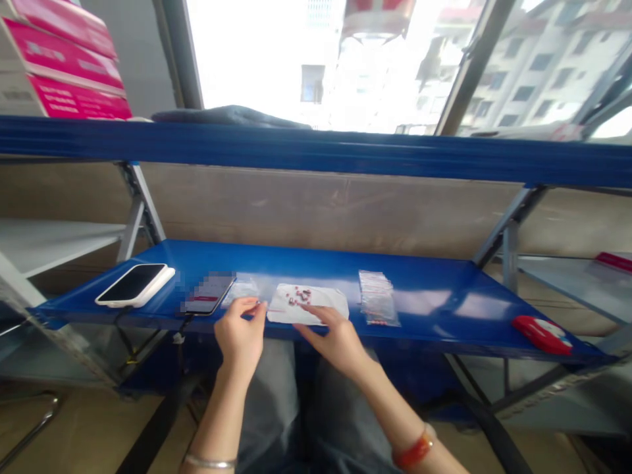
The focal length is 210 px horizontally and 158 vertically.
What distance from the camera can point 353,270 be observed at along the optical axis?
64.1 cm

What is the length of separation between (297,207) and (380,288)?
655 mm

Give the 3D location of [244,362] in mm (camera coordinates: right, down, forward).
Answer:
(-91, 211, 259)

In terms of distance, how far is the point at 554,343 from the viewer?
0.401 m

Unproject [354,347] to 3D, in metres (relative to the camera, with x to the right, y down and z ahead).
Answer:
(0.054, 0.205, 0.295)

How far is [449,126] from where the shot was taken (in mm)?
700

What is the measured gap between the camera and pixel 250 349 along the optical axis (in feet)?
0.884

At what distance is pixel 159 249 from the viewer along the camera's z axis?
28.77 inches

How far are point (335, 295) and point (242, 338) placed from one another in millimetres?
276

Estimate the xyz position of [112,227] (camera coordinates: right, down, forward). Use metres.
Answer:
(-0.635, -0.041, 0.625)

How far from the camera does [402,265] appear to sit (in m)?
0.717

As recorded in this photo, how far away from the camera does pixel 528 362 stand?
583 mm

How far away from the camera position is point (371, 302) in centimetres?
47.5

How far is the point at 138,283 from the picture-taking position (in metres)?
0.524
